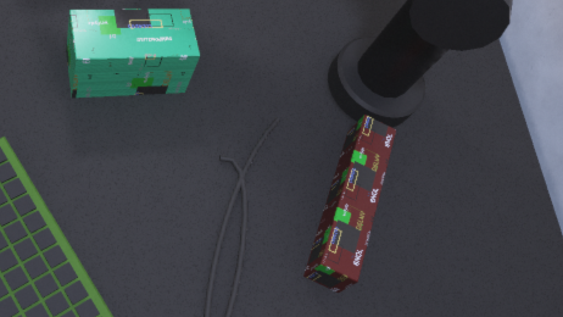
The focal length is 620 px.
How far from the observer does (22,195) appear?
1.813 ft

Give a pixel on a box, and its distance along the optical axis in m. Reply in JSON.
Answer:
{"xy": [351, 206], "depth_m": 0.641}

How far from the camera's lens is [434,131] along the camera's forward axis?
784mm

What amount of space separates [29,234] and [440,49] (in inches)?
17.55

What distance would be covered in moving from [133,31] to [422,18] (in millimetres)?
281

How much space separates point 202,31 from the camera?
0.728 meters

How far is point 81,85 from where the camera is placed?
0.611 meters

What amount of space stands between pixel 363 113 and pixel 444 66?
17.5 cm

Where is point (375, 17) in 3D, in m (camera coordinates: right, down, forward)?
(0.124, -0.188, 0.838)

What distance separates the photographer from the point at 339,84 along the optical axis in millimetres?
730

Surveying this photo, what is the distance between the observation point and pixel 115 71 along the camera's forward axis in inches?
23.75

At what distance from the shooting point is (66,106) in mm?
622

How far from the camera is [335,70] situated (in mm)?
737

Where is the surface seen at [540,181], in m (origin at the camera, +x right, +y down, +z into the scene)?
(0.312, 0.026, 0.807)
